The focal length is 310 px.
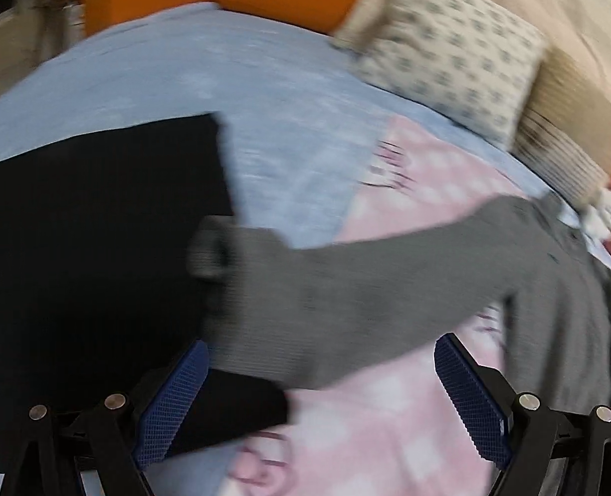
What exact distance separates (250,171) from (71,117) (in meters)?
0.25

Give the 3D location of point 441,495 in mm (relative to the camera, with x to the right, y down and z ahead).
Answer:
(106, 198, 165)

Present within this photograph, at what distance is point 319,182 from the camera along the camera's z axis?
1.143 feet

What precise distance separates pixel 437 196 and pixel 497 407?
1.215 feet

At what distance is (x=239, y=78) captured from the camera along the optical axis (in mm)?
403

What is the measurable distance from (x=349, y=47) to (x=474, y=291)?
1.935ft

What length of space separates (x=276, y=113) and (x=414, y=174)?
0.690 feet

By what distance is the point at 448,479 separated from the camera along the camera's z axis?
0.17 m

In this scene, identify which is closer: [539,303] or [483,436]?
[483,436]

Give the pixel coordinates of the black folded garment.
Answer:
(82,261)

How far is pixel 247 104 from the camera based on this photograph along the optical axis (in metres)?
0.38

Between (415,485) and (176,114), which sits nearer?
(415,485)

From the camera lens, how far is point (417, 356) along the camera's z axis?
0.24 meters

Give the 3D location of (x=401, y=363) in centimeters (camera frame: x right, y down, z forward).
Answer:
(7.8, 9.5, 22.9)

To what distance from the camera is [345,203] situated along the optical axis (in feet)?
1.11

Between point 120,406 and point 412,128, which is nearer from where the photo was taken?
point 120,406

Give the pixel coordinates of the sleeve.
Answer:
(341, 301)

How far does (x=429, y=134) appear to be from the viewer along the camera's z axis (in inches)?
19.47

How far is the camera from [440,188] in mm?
405
